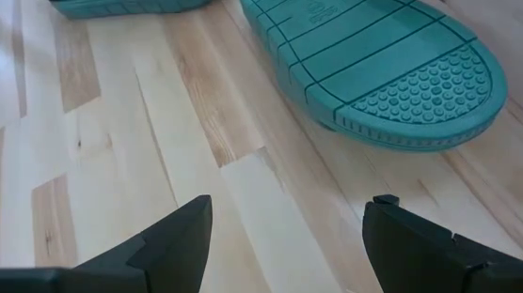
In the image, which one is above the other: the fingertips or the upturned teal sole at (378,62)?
the upturned teal sole at (378,62)

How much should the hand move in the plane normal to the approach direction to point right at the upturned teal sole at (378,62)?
right: 0.064 m, up: 0.042 m

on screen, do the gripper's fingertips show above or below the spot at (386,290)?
above

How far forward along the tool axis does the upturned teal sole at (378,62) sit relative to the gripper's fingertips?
0.099 m

